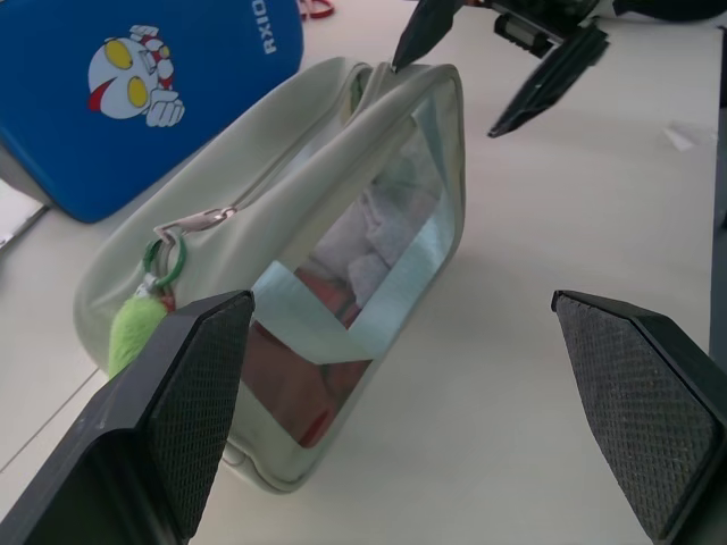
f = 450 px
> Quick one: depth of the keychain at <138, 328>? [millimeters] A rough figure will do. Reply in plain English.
The image puts the keychain at <138, 328> at a depth of 161 mm.
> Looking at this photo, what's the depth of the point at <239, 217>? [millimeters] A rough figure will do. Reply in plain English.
From where the picture was taken, the point at <239, 217> is about 185 mm away.
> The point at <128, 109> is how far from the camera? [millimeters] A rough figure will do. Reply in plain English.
The scene depth at the point at <128, 109> is 404 mm.
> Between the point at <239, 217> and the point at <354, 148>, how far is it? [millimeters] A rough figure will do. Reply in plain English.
The 3D distance between the point at <354, 148> and the point at <239, 217> comes to 64 mm.
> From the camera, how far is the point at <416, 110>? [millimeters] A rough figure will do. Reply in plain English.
The distance from the camera to the point at <416, 110> is 244 mm.
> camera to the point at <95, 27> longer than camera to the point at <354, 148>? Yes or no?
yes
